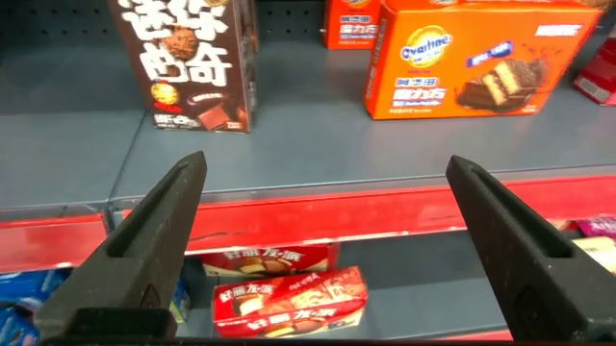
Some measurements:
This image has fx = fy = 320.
Operator: how much further back is point (318,258) compared to point (494,234)
Give it in centimetres.
Robot: 47.2 centimeters farther.
Operator: Guess how far point (121,201) is from the lens. Give it in centimetres.
Robot: About 22.4 centimeters.
Operator: If I drew a straight line from point (457,178) to point (413,276), how long would it be (centimetres)?
Robot: I'd say 54.2 centimeters.
